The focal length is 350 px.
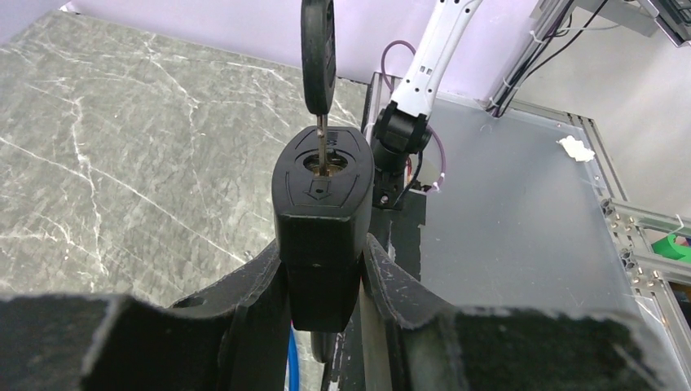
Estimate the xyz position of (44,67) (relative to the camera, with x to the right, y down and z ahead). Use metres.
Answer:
(-0.561, -0.244, 0.650)

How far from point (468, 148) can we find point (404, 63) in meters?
0.250

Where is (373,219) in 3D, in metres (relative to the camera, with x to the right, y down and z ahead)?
(0.048, 0.036, 0.585)

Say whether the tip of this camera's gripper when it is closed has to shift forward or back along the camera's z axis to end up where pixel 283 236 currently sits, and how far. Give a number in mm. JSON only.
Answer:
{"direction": "back", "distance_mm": 54}

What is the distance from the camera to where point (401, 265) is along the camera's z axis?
1.785 feet

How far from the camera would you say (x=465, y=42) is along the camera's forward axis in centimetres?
75.3

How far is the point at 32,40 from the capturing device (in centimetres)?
68.6

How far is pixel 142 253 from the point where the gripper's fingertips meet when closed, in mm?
434

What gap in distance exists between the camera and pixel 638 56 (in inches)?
33.74

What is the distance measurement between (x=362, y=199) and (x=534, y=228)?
2.139 feet

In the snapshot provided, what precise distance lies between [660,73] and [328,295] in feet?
3.865

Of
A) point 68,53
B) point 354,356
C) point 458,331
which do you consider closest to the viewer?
point 458,331

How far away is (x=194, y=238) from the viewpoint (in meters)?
0.510

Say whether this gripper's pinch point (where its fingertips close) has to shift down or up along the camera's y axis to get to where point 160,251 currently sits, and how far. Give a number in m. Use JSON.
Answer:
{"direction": "down", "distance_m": 0.057}

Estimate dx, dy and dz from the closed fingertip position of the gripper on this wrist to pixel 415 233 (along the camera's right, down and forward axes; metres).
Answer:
(0.125, 0.042, 0.436)

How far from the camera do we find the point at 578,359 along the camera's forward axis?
0.031 metres

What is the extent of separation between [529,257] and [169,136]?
25.96 inches

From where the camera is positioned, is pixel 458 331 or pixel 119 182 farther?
pixel 119 182

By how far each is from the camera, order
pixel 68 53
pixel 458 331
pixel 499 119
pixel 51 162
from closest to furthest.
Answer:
1. pixel 458 331
2. pixel 51 162
3. pixel 68 53
4. pixel 499 119

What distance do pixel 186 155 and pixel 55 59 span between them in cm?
35.3

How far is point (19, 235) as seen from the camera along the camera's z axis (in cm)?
46.5

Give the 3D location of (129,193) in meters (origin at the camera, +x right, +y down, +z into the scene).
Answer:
(-0.328, -0.007, 0.532)

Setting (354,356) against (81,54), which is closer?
(354,356)

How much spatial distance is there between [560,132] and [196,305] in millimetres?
968

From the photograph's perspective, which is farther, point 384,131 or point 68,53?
point 68,53

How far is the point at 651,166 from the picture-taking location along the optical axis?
1119 millimetres

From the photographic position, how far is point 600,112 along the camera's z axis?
0.974 metres
